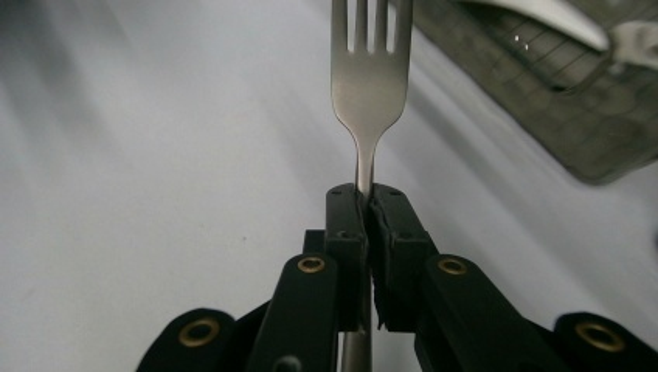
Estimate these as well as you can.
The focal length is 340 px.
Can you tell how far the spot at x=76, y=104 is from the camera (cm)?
19.3 centimeters.
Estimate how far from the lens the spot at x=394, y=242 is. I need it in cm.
7.4 centimeters.
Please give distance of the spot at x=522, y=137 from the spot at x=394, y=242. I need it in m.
0.112 meters.
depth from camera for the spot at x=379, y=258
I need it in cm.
8.2 centimeters.
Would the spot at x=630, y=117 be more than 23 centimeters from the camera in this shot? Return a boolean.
False
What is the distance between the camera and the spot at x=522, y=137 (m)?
0.152 meters.
